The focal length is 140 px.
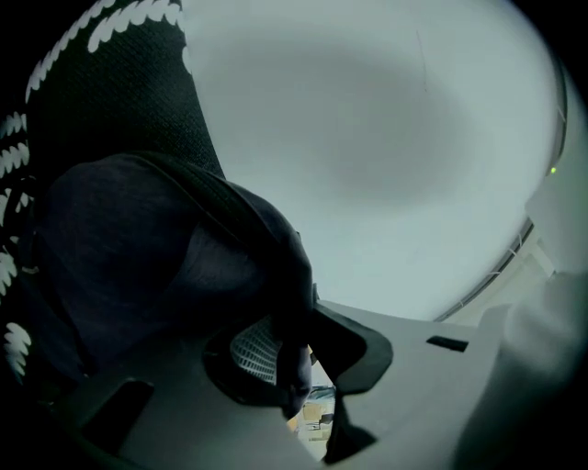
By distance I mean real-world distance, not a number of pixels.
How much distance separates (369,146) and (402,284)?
1.638 feet

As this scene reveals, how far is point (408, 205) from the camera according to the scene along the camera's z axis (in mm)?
211

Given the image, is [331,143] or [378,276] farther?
[378,276]

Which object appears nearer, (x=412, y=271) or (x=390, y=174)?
(x=390, y=174)

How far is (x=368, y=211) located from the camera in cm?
22.0

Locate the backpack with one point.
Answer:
(138, 257)

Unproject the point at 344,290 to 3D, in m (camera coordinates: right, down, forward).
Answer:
(0.152, 0.174, 0.398)

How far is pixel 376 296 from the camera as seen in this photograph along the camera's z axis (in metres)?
0.46

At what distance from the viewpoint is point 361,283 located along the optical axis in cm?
37.7

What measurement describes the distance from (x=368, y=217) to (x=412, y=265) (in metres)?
0.29

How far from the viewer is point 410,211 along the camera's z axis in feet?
0.72

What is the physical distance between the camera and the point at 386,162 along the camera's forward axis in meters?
0.17

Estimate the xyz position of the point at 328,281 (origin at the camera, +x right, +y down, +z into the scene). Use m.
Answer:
(0.090, 0.127, 0.358)

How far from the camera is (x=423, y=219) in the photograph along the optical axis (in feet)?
0.77

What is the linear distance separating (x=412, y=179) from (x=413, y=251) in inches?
8.81

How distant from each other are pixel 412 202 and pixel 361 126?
166 millimetres

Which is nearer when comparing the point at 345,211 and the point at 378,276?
the point at 345,211

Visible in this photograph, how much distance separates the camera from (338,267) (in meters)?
0.32
